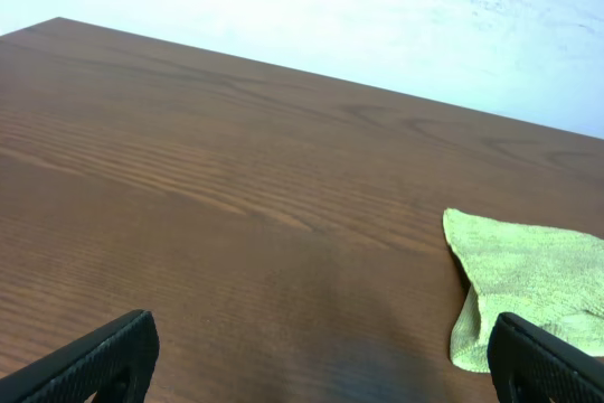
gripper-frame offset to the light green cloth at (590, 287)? 244 mm right, then 139 mm down, then 187 mm forward.
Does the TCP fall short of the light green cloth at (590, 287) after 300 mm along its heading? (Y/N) N
